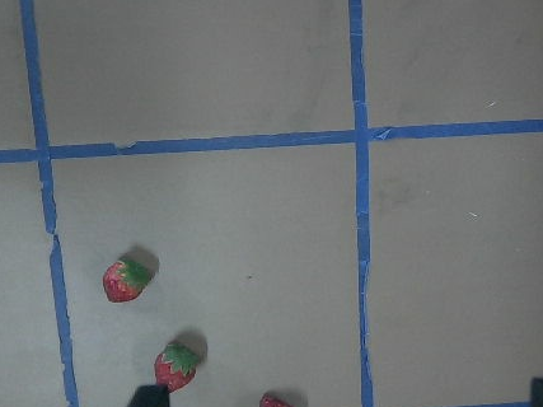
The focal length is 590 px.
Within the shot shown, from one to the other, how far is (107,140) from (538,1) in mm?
340

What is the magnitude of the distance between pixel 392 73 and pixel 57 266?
29.9 centimetres

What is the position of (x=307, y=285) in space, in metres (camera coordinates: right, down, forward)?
(0.029, 0.065, 0.474)

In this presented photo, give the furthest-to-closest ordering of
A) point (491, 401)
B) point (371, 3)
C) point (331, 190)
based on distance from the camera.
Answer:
point (491, 401) → point (331, 190) → point (371, 3)

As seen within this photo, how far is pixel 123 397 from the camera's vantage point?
49.4 cm

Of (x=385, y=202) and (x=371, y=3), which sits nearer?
(x=371, y=3)

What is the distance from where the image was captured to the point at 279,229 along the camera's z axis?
46.5cm

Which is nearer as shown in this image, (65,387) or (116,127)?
(116,127)

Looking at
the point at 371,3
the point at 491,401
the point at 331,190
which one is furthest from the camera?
the point at 491,401

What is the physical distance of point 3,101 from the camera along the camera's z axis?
44.8 centimetres

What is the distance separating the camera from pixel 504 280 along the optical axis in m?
0.47

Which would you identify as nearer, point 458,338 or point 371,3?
point 371,3

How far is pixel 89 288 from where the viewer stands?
0.48 meters

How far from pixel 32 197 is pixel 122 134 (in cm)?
8.6

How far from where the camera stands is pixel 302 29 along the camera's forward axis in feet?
1.42

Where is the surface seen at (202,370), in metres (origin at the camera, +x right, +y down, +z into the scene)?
(-0.056, 0.136, 0.490)

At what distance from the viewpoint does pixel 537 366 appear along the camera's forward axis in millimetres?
485

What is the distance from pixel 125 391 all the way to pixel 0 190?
0.19 meters

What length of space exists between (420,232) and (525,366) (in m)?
0.15

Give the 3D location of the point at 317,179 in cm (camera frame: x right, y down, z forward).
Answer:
(3.6, -1.8, 45.6)

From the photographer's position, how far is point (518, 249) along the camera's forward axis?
46.5 centimetres

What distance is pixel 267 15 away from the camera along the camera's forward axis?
1.418 ft

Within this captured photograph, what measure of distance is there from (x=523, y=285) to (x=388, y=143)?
16.2cm
